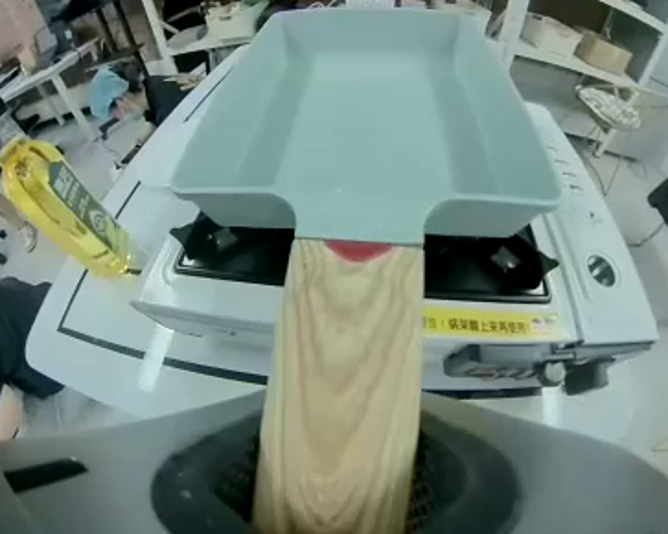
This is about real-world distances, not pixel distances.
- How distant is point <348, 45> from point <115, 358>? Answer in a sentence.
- As the crow flies, point <115, 358> to point <348, 45> is 0.320 meters.
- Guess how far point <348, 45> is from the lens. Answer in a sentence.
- From the lens, point <348, 45> is about 0.155 meters away.
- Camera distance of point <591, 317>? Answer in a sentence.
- Seen from the camera, point <591, 317> lies at a depth of 0.120 meters.
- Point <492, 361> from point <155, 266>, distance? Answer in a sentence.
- Point <492, 361> and point <155, 266> sit about 0.201 meters from each other.
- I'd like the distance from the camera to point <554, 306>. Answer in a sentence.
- Measured from the camera, point <554, 306> is 0.129 meters away.
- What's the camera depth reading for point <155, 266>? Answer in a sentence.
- Point <155, 266> is at a depth of 0.159 meters.
